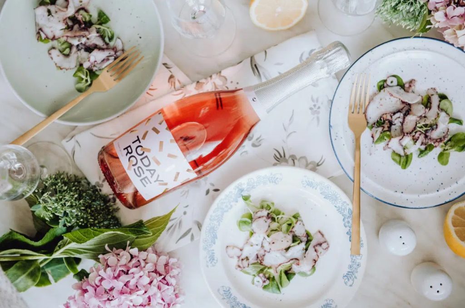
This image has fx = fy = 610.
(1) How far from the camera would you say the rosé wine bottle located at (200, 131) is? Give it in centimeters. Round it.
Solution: Depth: 67 centimeters.
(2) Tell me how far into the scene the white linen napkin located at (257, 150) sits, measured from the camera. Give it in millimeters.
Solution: It's about 724 millimeters away.
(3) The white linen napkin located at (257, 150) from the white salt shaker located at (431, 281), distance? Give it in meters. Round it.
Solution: Estimated: 0.25 meters.
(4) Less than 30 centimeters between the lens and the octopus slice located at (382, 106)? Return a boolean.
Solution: False
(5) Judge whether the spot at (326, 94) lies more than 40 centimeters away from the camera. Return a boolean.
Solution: True
